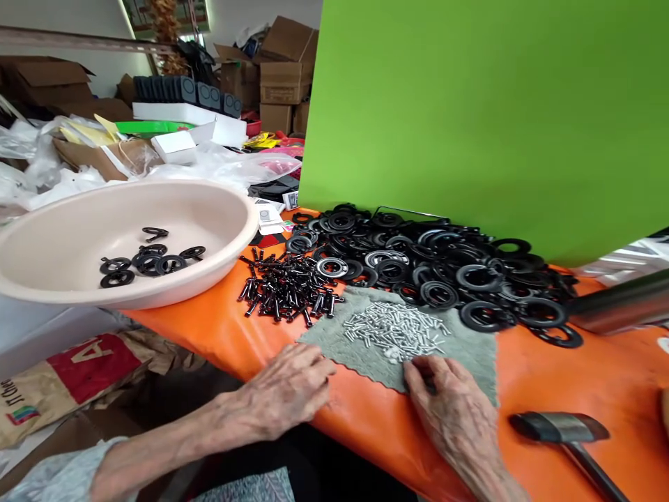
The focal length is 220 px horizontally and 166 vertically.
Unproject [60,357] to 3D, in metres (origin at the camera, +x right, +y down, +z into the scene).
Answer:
(-0.656, 0.353, 0.356)

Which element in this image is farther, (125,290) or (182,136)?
(182,136)

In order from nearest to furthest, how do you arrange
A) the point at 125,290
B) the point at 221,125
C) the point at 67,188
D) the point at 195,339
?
the point at 125,290, the point at 195,339, the point at 67,188, the point at 221,125

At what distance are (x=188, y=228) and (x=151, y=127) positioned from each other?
454 mm

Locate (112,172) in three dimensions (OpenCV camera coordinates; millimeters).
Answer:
(-604, -296, 450)

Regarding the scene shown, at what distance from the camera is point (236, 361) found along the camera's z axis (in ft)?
0.904

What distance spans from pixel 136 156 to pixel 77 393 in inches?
31.66

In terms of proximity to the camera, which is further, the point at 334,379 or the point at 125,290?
the point at 334,379

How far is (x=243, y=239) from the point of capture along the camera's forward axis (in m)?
0.293

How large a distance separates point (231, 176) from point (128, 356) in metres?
0.700

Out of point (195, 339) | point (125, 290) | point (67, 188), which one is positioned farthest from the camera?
point (67, 188)

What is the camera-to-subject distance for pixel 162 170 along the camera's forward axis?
47.2 centimetres

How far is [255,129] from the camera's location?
38.25 inches

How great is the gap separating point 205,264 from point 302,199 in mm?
435

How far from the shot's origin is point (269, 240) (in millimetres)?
504

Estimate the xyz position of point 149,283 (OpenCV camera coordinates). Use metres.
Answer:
(-0.208, 0.051, 0.200)

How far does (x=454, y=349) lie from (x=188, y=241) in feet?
1.916

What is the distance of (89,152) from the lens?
0.402m

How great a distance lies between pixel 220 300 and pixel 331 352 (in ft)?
0.662

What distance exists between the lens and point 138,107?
0.574 m

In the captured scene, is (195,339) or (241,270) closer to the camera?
(195,339)

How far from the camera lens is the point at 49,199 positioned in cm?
37.1

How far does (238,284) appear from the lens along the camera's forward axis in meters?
0.386
